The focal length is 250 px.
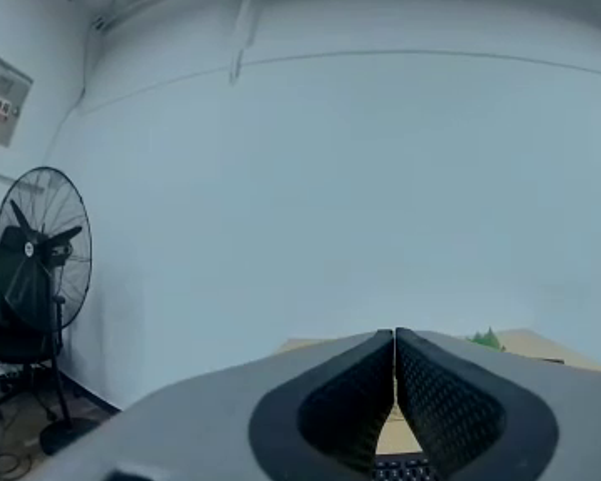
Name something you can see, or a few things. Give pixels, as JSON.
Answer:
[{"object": "fan", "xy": [40, 263]}]

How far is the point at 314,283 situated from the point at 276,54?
121.1 centimetres

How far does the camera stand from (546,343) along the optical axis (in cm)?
56.3

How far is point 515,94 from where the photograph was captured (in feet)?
2.58

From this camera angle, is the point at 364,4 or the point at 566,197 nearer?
the point at 566,197

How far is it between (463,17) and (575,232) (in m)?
1.33

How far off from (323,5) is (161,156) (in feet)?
4.21

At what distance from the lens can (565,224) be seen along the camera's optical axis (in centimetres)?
70.3

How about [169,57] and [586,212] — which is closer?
[586,212]

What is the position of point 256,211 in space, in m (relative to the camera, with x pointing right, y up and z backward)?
(-0.199, 0.128, -1.158)

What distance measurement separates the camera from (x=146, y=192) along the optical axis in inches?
54.84

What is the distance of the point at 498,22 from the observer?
0.80 meters

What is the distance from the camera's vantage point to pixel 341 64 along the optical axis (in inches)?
42.34

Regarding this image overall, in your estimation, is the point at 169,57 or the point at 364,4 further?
the point at 169,57

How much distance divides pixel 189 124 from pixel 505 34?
72.87 inches

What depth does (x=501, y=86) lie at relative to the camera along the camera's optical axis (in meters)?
0.81

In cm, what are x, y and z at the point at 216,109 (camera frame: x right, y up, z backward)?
(-48.4, 67.9, -128.2)

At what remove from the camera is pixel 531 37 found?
0.73 m
